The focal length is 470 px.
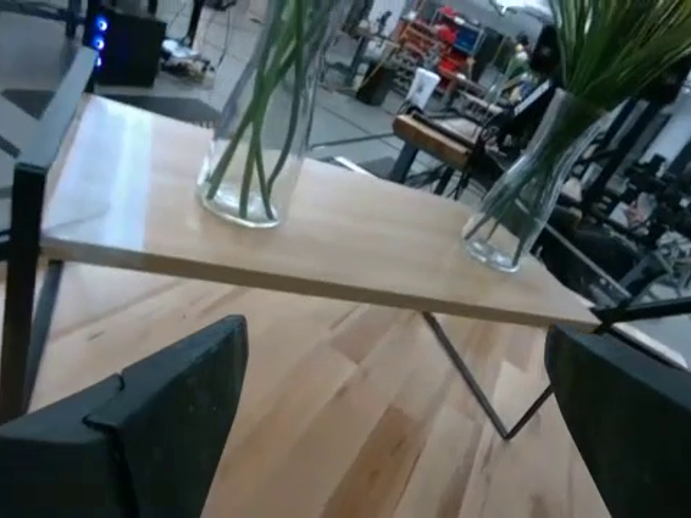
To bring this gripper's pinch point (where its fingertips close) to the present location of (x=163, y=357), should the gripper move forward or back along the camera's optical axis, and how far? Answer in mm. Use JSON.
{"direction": "back", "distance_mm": 26}

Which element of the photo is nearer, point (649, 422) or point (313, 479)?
point (649, 422)

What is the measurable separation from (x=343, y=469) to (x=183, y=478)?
11.55 inches

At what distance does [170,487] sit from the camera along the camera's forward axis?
0.243 feet

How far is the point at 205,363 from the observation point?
0.275 ft

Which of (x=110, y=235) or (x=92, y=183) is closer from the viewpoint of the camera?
(x=110, y=235)

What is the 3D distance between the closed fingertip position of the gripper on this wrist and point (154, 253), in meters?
0.16

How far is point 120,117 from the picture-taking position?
34.0 cm

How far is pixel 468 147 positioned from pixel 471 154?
15.4cm

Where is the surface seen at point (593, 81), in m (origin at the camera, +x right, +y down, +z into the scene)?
(0.179, -0.128, 0.328)

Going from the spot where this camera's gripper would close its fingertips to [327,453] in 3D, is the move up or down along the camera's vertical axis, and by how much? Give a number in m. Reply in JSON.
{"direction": "down", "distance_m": 0.128}

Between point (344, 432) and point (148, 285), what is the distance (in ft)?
0.73

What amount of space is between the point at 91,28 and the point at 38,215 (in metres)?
3.69

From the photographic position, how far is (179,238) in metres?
0.24

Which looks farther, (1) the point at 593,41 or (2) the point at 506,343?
(2) the point at 506,343

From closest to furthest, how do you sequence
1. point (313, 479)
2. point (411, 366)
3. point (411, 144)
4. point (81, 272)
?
point (313, 479)
point (81, 272)
point (411, 366)
point (411, 144)

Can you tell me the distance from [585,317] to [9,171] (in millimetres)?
2315

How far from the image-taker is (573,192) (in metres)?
1.85

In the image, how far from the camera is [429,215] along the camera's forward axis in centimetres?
43.3

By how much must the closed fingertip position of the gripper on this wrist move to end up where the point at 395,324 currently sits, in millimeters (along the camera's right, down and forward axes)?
(44, 56, 429)

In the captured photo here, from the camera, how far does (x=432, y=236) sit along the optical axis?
0.39 m

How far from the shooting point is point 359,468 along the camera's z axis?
13.82 inches

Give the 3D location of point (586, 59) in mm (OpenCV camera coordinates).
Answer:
(172, -142, 324)

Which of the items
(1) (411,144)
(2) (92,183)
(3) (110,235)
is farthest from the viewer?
(1) (411,144)

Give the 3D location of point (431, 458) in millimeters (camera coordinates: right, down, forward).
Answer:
(72, 167, 386)

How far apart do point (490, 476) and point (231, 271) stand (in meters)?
0.30

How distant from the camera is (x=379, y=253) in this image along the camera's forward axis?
0.32 meters
